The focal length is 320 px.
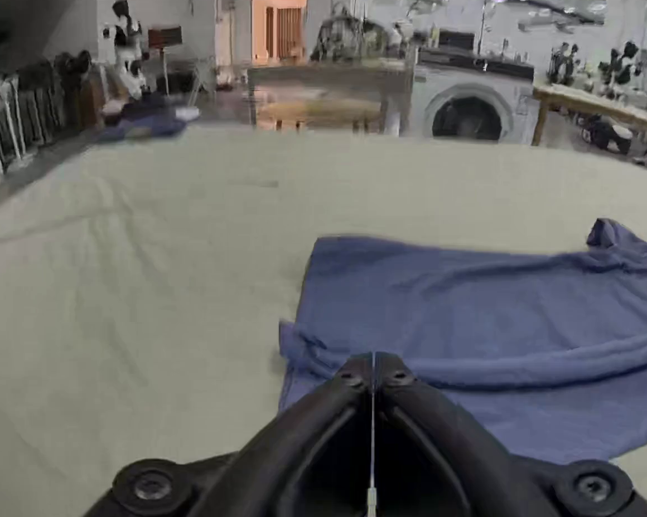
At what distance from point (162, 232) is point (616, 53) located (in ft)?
20.13

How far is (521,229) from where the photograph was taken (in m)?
0.47

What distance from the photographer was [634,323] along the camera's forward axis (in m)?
0.28

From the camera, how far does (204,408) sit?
256 mm

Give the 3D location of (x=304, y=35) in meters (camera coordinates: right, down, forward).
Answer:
(-0.513, -4.318, 5.177)

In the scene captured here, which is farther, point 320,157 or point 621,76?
point 621,76

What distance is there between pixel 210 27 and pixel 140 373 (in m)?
6.31

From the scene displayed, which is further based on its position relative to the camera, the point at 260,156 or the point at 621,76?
the point at 621,76

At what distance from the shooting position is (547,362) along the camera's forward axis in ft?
0.89

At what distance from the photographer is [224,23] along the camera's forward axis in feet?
15.53

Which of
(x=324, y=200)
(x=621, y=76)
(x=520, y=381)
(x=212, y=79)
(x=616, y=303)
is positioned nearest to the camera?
(x=520, y=381)

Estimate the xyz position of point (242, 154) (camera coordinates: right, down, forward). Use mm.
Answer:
(-199, -243, 718)

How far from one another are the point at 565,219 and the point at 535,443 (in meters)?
0.46

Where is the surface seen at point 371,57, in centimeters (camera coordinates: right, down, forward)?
(22.5, -103.4, 139.5)

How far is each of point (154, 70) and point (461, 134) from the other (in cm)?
519.5

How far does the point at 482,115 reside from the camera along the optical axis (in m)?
1.26

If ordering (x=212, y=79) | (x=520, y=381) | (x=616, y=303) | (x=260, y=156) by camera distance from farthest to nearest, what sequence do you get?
(x=212, y=79) > (x=260, y=156) > (x=616, y=303) > (x=520, y=381)

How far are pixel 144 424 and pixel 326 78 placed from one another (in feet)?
5.04

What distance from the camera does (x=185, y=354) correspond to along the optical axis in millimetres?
298

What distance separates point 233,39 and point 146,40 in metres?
1.93

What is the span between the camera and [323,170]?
0.64m

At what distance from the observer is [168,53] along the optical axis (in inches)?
165.22

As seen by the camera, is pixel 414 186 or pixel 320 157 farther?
pixel 320 157
